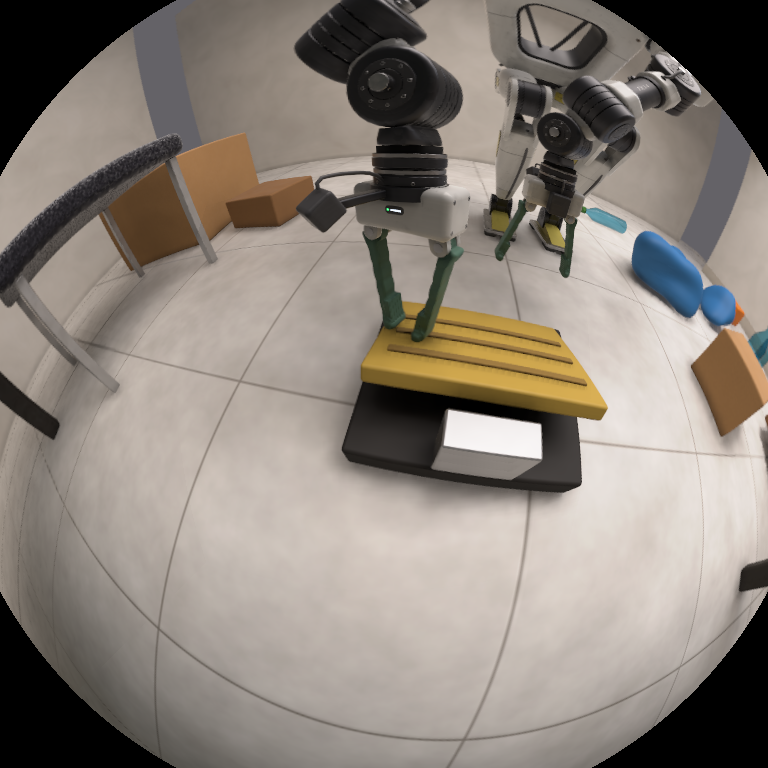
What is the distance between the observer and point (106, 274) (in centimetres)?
110.2

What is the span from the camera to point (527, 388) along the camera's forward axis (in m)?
0.236

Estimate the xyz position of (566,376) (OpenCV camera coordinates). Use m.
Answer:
(0.209, -0.009, 0.252)

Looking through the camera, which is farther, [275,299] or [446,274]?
[275,299]

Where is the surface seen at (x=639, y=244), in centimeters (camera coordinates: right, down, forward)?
(87.9, -48.0, 50.2)

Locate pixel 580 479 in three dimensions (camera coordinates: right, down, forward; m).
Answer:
(0.254, 0.124, 0.259)

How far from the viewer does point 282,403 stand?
403 mm

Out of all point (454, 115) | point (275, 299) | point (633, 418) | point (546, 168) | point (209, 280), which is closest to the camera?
point (454, 115)

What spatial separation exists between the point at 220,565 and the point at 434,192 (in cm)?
49.6

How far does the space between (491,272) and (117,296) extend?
1618 millimetres

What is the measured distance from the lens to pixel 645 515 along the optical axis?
244 mm

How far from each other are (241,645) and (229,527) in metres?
0.187

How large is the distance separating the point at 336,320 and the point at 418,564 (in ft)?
1.430

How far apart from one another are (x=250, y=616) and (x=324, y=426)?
1.015 feet

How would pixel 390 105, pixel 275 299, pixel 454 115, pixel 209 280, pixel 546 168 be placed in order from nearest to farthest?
pixel 390 105, pixel 454 115, pixel 546 168, pixel 275 299, pixel 209 280

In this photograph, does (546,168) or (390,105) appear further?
(546,168)

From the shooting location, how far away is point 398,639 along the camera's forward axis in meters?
0.213

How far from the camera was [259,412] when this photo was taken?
0.396 meters

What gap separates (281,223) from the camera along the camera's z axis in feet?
2.659

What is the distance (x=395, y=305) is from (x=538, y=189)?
304 mm

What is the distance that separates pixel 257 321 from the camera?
517 mm

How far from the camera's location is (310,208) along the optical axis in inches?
5.41

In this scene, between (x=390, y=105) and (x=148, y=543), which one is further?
(x=148, y=543)
